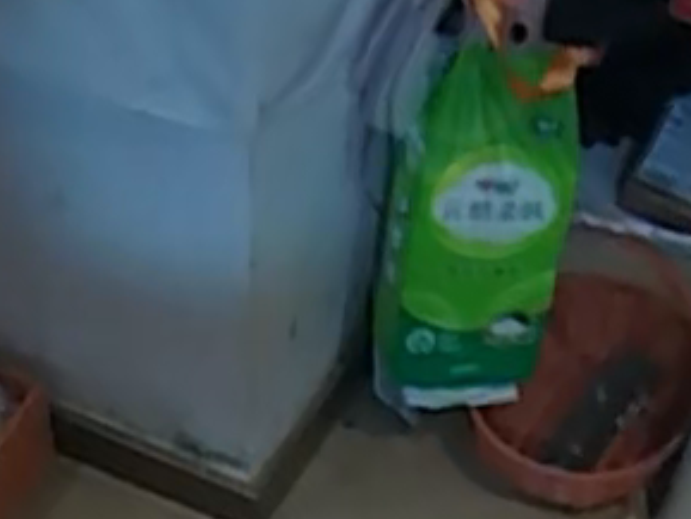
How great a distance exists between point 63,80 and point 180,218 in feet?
0.510

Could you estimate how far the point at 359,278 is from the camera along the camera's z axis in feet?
4.863

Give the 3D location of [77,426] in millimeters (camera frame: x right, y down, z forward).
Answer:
(-263, 165, 1508)

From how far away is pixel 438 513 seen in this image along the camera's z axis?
152.8 cm

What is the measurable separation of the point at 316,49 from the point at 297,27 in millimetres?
48

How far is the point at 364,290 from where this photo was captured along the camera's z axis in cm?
149.8

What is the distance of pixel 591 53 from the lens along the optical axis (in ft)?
4.325

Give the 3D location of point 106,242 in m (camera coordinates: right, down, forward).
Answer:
(-0.203, -0.013, 1.321)

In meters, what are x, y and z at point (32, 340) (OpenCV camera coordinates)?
(-0.290, 0.076, 1.431)

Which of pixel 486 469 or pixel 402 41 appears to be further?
pixel 486 469

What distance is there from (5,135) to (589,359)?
0.695m

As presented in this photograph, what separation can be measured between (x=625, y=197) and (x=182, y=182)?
58.7 cm

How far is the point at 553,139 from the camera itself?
1.355 m

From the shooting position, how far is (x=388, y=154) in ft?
4.474

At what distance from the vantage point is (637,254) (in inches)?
63.99

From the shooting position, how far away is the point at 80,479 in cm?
150.2

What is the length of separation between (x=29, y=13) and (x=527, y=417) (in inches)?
28.93

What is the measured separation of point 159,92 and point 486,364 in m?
0.437

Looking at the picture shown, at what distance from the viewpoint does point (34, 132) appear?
123.7 cm

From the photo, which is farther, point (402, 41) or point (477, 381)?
point (477, 381)
